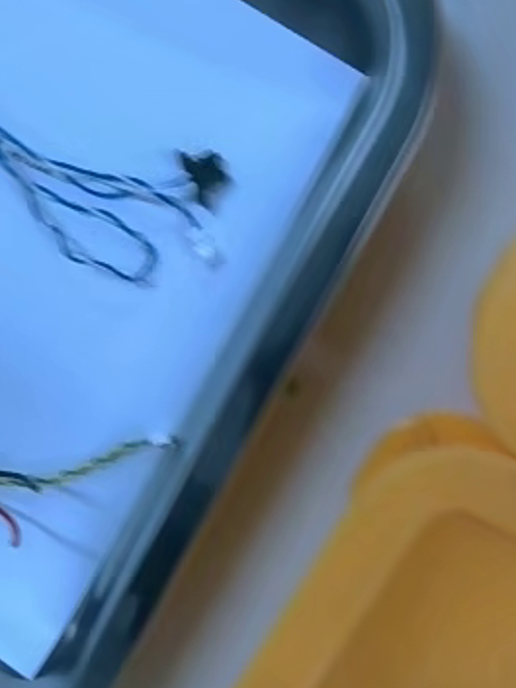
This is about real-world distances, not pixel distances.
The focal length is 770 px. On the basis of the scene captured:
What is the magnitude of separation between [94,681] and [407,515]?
12.1 cm

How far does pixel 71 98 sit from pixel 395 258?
3.93 inches

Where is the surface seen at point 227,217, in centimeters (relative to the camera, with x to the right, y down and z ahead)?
(-0.8, -3.4, 22.2)

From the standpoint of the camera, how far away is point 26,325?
23.6cm

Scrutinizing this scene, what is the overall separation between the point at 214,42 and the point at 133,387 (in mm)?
98

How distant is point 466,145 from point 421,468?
0.098 meters

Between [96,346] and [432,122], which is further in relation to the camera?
[96,346]

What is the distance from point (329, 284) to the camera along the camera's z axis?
0.633 ft

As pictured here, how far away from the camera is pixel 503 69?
0.208 m

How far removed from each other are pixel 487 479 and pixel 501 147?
99 millimetres

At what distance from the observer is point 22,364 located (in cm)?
23.8

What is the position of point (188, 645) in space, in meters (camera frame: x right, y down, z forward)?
(-0.023, 0.100, 0.247)

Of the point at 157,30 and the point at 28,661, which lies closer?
the point at 157,30

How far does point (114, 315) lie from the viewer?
0.231m

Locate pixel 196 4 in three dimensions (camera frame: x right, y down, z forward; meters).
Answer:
(-0.016, -0.088, 0.217)

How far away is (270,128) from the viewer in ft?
0.713

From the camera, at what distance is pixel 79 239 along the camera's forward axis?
230 millimetres

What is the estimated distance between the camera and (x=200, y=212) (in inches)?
8.79

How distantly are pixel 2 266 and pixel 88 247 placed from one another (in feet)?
0.090

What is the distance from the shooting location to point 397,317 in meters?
0.222

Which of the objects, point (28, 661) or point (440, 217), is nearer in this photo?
point (440, 217)
